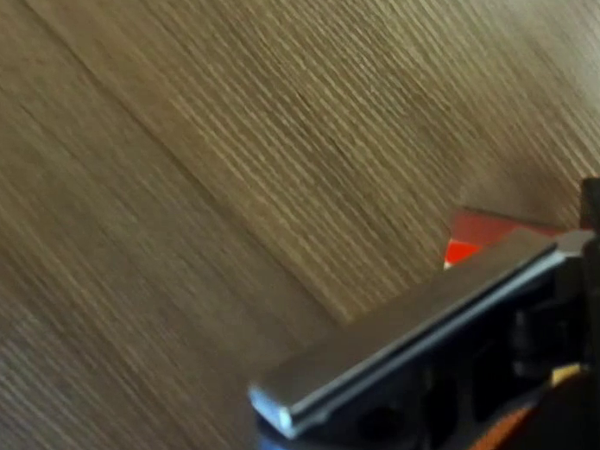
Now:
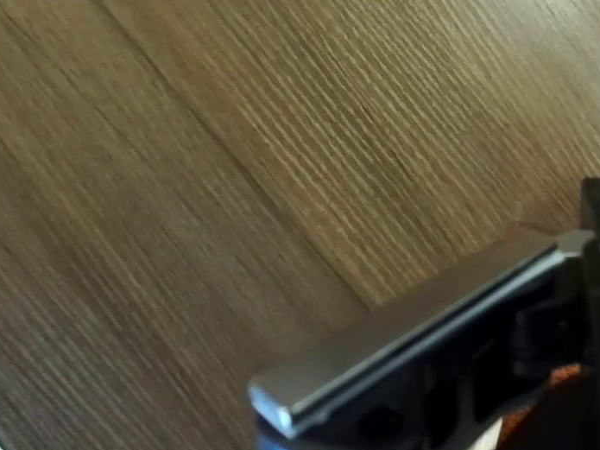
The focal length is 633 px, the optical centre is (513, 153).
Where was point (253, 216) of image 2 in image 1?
[192, 210]
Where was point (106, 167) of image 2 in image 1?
[35, 165]
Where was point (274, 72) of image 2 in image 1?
[204, 62]
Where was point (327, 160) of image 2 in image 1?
[265, 150]
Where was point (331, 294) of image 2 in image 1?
[276, 286]
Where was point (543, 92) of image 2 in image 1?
[484, 73]
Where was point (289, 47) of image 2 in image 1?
[219, 34]
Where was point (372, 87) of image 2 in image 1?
[307, 73]
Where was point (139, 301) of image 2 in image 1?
[80, 300]
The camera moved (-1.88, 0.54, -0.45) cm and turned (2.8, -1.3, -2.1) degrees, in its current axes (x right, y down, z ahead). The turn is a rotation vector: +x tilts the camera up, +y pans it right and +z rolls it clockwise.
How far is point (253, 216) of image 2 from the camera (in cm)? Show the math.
In image 1: (192, 210)
Lens distortion: small
With the camera's turn undone = (192, 210) rotated by (-2.8, 1.3, 2.1) degrees = (206, 229)
Shift in x = 206 - 253 = -47 px
Pixels from centre = 206 - 513 = -307 px
Depth = (focal length * move right - pixels from centre * move ahead) / shift = (633 * (-1.88) - (-307) * (-0.45)) / (-47) = (-1190.04 - 138.15) / (-47) = -1328.19 / (-47) = 28.3 cm
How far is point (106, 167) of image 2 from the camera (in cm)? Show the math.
In image 1: (35, 165)
Lens distortion: small
With the camera's turn undone = (35, 165) rotated by (-2.8, 1.3, 2.1) degrees = (56, 179)
Shift in x = 56 - 106 = -50 px
Pixels from centre = 56 - 513 = -457 px
Depth = (focal length * move right - pixels from centre * move ahead) / shift = (633 * (-1.88) - (-457) * (-0.45)) / (-50) = (-1190.04 - 205.65) / (-50) = -1395.69 / (-50) = 27.9 cm
